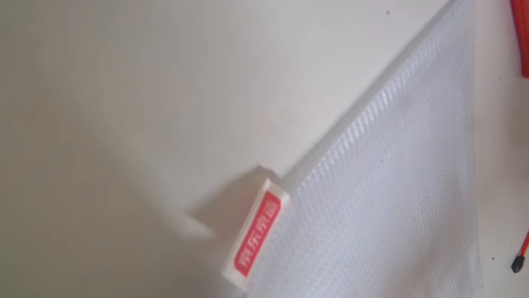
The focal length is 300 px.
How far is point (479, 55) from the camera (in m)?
0.14
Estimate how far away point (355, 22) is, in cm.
8.9
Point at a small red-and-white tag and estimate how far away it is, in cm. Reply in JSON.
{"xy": [272, 198], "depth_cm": 9.5}
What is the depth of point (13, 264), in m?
0.06
